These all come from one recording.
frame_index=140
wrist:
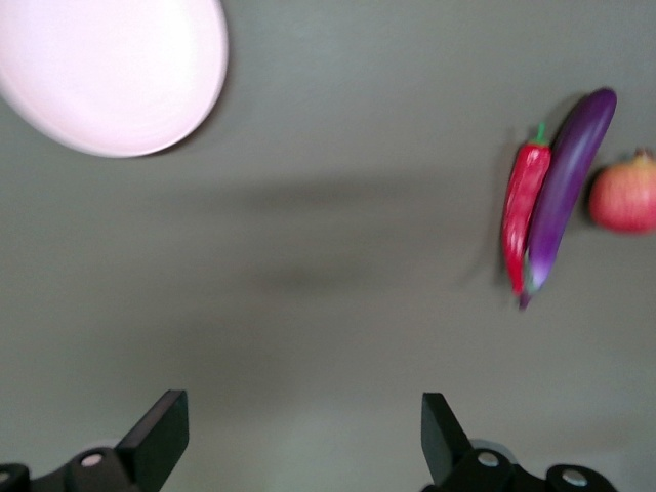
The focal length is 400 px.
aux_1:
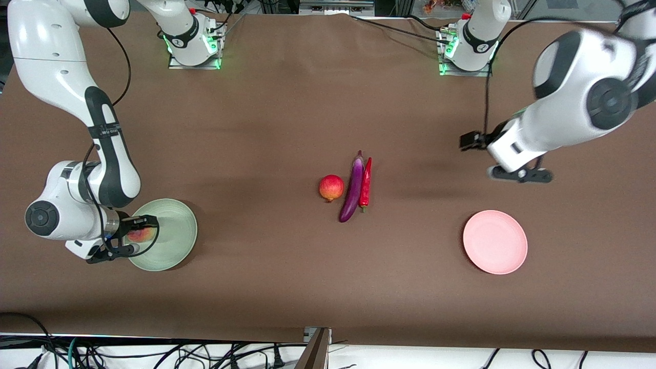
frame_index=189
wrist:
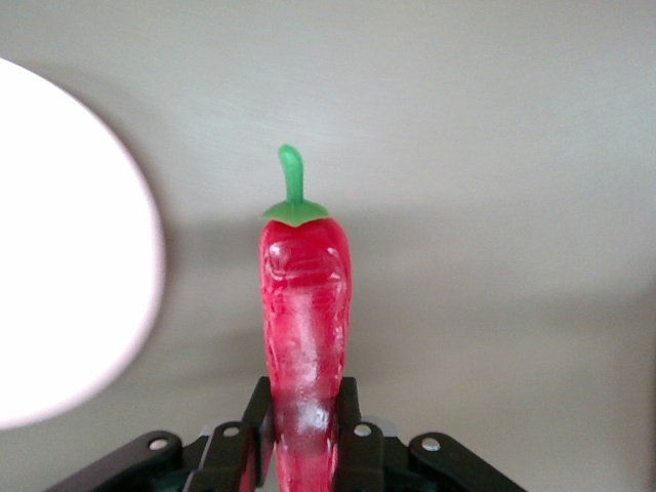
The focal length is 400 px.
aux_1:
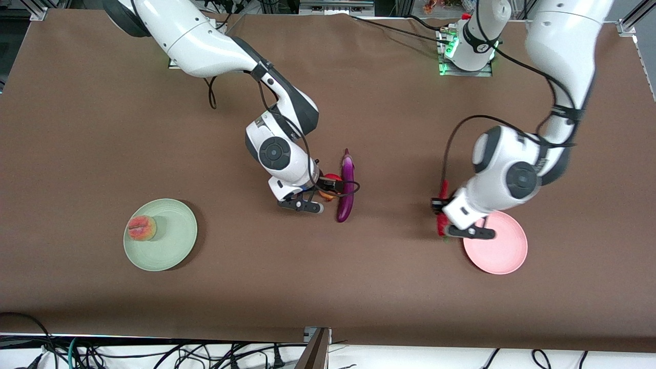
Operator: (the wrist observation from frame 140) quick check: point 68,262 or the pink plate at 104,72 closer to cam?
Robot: The pink plate at 104,72.
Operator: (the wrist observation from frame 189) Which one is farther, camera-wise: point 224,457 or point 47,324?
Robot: Point 47,324.
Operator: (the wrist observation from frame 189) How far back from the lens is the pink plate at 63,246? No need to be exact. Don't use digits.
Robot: Two hundred twenty millimetres.
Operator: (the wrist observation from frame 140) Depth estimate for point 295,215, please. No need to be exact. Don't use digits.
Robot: Four hundred twenty-three millimetres.
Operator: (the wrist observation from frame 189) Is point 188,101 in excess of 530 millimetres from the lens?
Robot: Nope.
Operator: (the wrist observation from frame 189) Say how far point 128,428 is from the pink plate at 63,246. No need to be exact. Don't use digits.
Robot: One hundred twenty millimetres.
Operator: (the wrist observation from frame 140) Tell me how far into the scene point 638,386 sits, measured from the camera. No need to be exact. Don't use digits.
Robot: Five hundred fifty millimetres.
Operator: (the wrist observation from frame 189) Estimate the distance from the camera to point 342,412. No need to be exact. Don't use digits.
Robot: One hundred thirty-two millimetres.
